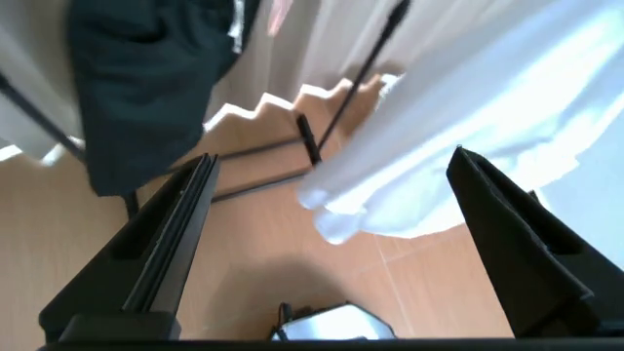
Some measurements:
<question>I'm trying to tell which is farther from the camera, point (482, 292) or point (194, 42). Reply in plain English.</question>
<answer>Point (482, 292) is further away.</answer>
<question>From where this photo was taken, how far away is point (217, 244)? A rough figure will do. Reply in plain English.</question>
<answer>Looks like 121 centimetres.</answer>
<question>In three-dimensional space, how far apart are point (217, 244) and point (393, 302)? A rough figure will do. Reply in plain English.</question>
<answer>73 centimetres or so.</answer>
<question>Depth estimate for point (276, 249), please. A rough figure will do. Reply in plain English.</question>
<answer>Approximately 125 centimetres.</answer>
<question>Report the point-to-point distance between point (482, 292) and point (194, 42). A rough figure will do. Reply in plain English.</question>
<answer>Straight line: 146 centimetres.</answer>
